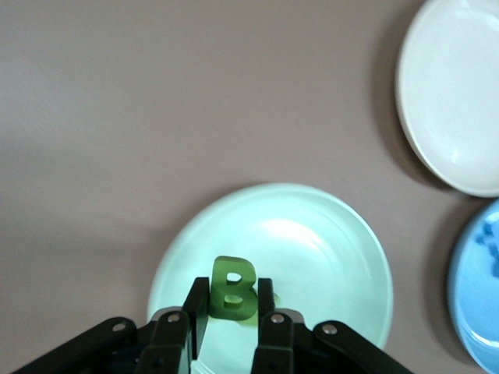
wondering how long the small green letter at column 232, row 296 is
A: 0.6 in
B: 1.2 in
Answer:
B
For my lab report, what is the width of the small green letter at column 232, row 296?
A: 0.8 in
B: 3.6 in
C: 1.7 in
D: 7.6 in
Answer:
A
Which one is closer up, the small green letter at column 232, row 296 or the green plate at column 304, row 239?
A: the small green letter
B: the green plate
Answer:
A
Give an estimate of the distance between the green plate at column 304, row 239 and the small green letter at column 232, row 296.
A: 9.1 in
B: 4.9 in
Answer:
B
